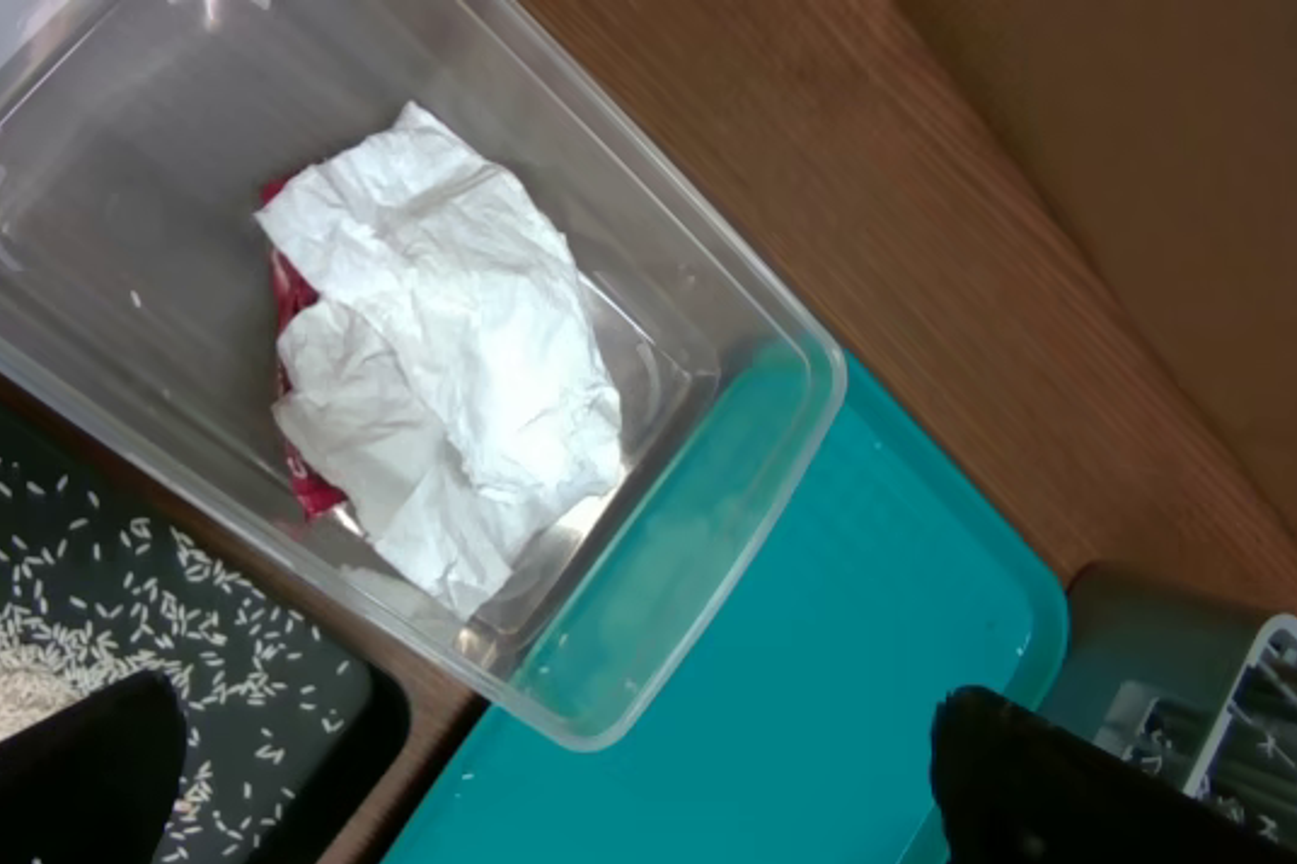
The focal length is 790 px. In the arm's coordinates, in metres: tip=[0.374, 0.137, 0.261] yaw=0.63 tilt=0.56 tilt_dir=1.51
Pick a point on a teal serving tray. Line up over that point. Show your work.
Teal serving tray: pixel (894, 603)
Where the gripper would land: (345, 504)
Offset right in the image ≈ 0.316 m
Offset up in the image ≈ -0.073 m
Image right, in the arm's axes = (cos(yaw), sin(yaw)) = (cos(0.63), sin(0.63)) = (0.808, 0.589)
Image up, in the arm's axes = (-sin(yaw), cos(yaw)) = (-0.589, 0.808)
Move = offset right × image right + offset up × image up = 0.316 × (0.808, 0.589) + (-0.073) × (-0.589, 0.808) = (0.298, 0.127) m
Target = tip + move = (0.374, 0.137) + (0.298, 0.127) = (0.672, 0.264) m
Distance to move = √(0.298² + 0.127²) = 0.324 m
Lined up already (within 0.02 m)? 0.324 ≥ 0.02, so no
